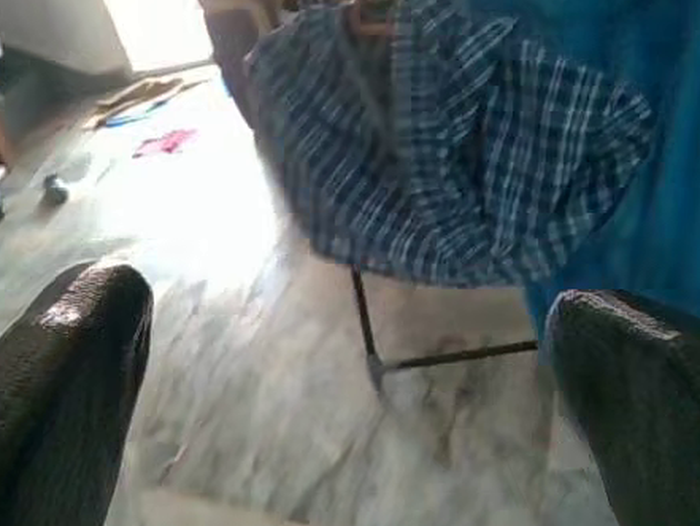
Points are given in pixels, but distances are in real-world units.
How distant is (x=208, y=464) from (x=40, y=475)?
1091 millimetres

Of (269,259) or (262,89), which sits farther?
(269,259)

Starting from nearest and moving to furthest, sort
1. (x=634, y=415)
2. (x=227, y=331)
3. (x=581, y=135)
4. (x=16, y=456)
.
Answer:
(x=16, y=456), (x=634, y=415), (x=581, y=135), (x=227, y=331)

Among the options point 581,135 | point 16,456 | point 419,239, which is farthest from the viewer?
point 419,239

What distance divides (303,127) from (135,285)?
494 millimetres

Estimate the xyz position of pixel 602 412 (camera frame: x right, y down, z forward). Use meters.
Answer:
(0.035, 0.021, 0.091)

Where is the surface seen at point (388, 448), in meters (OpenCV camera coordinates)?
(0.061, 0.301, 1.051)

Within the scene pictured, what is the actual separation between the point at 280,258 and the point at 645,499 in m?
1.47

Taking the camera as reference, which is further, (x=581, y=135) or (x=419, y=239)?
(x=419, y=239)

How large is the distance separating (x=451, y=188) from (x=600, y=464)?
408 mm

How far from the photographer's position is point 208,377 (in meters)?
1.26

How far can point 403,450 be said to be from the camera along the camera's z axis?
41.10 inches

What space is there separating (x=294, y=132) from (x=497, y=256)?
213mm

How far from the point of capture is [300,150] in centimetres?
58.4

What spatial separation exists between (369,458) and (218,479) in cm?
25.2

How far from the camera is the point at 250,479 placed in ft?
3.44

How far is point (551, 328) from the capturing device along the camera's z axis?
10.7cm

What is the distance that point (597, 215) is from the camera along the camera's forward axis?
466 millimetres

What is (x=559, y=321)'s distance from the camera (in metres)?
0.10

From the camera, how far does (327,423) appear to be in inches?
43.89

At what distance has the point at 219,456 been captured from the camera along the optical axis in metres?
1.10

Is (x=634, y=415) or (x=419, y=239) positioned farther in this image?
(x=419, y=239)

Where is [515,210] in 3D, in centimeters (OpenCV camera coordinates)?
(12.0, -3.8, 47.9)
